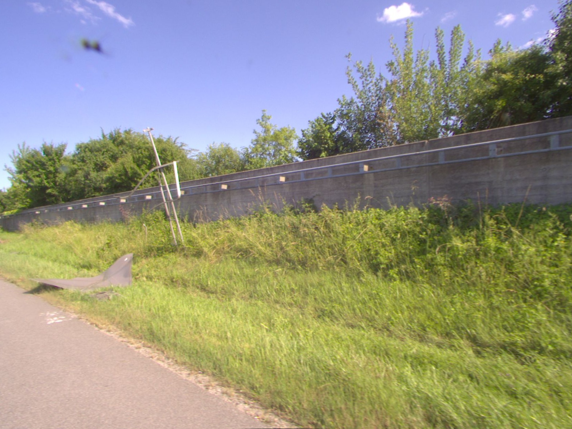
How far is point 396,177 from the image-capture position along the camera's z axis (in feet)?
24.5

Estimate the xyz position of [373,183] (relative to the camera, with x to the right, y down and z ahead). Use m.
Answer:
(1.93, -0.65, 7.83)

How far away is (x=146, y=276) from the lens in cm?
956

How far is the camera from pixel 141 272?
9865mm

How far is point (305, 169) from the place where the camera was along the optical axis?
9123 millimetres

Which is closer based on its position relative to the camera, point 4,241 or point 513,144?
point 513,144

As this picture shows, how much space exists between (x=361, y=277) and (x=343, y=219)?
6.11 ft

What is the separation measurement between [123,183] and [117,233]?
238 inches

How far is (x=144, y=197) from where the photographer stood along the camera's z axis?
15.1 m

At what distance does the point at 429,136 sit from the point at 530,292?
5.03 meters

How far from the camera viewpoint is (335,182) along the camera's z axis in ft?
27.9

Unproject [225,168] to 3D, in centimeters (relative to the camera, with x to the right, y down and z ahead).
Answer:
(-222, -158, 1276)

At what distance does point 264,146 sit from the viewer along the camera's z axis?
521 inches

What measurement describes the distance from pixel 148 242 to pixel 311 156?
6.07 meters

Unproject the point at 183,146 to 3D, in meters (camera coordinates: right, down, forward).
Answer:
(-5.98, -3.82, 20.55)

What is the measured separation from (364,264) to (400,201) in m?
1.82

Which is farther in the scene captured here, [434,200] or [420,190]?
[420,190]

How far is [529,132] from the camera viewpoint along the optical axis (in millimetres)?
5915

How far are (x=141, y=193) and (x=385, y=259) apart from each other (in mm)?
12265

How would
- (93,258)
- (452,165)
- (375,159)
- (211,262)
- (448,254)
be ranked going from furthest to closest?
(93,258), (211,262), (375,159), (452,165), (448,254)

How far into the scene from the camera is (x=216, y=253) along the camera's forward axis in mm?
9170

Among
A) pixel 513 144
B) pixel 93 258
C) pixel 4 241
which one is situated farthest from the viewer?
pixel 4 241

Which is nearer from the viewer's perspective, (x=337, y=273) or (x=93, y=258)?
(x=337, y=273)
